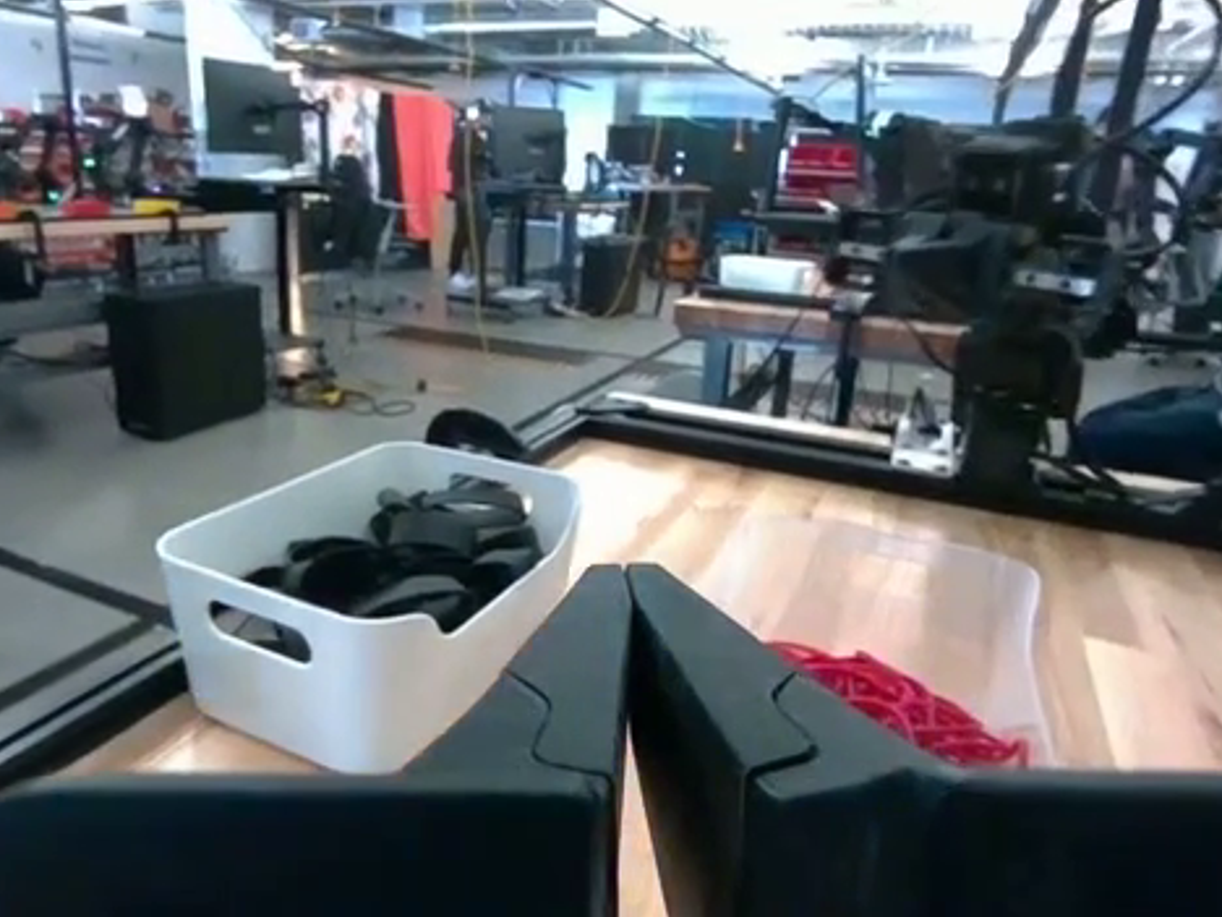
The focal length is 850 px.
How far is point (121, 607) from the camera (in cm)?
221.7
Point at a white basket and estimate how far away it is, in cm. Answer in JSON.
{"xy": [353, 709], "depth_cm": 33.8}
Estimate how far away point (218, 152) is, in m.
4.005
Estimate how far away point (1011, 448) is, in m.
0.677
